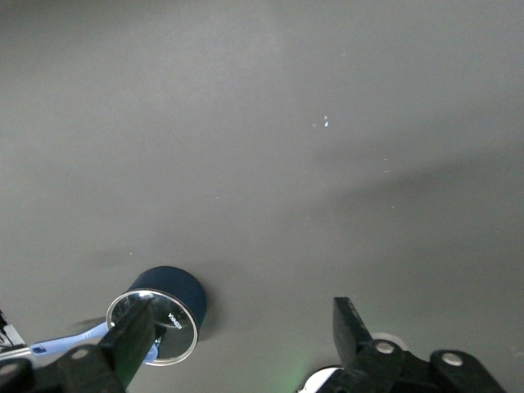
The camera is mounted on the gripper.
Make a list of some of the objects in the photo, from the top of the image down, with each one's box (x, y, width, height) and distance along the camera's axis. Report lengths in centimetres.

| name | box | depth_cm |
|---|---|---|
| dark blue cup | [106, 266, 101, 99] | 54.7 |
| light blue brush | [29, 322, 129, 41] | 59.9 |

